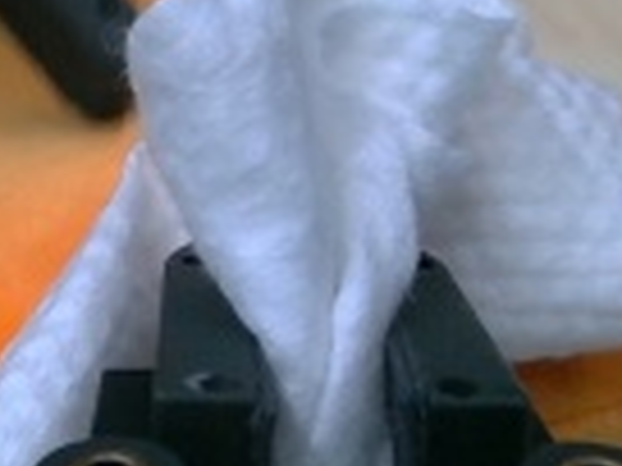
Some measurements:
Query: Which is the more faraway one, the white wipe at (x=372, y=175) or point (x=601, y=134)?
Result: I'd go with point (x=601, y=134).
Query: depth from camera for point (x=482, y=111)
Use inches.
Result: Somewhere near 4.6 in.
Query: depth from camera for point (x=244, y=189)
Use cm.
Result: 8.6 cm or so.
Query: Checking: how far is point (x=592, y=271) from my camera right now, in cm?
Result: Depth: 10.9 cm.
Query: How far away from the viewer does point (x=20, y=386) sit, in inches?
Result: I'd estimate 3.5 in.
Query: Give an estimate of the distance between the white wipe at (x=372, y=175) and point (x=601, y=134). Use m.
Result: Approximately 0.041 m.
